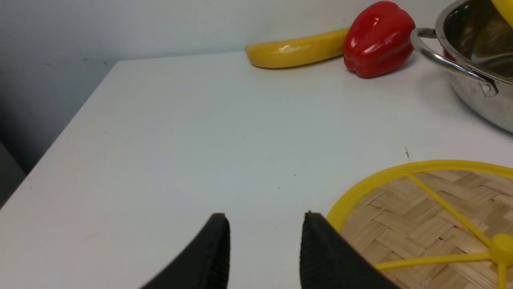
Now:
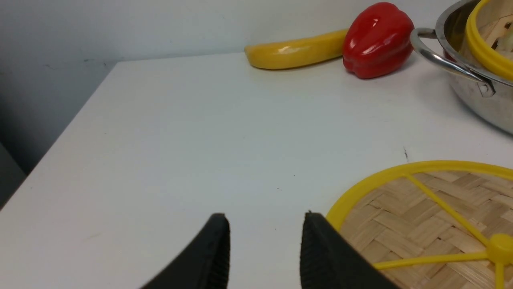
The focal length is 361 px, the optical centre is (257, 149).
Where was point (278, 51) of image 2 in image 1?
[278, 50]
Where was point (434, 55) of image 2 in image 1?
[435, 55]
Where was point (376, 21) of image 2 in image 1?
[377, 19]
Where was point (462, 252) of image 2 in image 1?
[464, 252]
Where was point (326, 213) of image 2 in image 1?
[326, 213]
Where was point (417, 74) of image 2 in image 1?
[418, 73]
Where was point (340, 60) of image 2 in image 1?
[341, 59]
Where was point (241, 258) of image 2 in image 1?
[242, 258]
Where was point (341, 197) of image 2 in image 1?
[342, 197]
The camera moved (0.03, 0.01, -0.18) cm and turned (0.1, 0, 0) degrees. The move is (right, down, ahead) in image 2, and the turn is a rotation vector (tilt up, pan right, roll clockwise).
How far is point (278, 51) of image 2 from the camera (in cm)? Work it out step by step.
Match in image 1: (278, 50)
Lens distortion: small
Without the rotation = (278, 50) rotated by (-0.1, 0, 0) degrees = (278, 51)
Parallax in x = 278 − 278 = 0 px, too small to triangulate
Depth ≈ 47.3 cm
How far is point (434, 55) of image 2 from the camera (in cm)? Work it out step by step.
Match in image 1: (435, 55)
Lens distortion: small
Without the rotation = (435, 55) rotated by (-0.1, 0, 0) degrees = (435, 56)
Parallax in x = 435 − 434 = 1 px, too small to triangulate
Depth ≈ 32.0 cm
